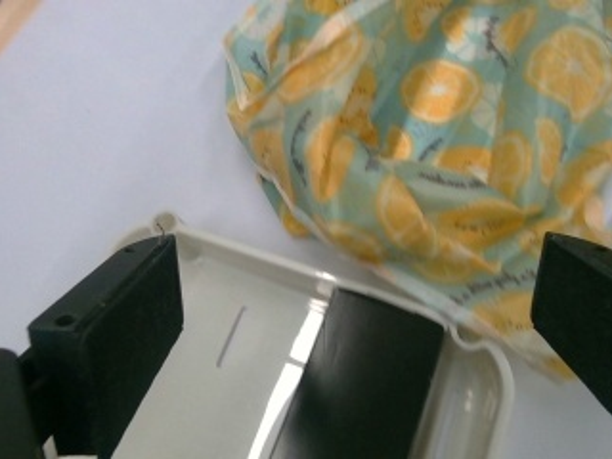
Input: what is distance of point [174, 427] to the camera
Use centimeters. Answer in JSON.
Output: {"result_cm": 21.8}
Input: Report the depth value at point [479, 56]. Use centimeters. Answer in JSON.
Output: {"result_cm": 27.6}
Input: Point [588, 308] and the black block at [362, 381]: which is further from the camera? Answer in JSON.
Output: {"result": "black block at [362, 381]"}
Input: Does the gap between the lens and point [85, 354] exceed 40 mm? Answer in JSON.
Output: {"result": true}
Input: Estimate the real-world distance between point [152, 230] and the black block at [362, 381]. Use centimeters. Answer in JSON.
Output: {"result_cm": 13.3}
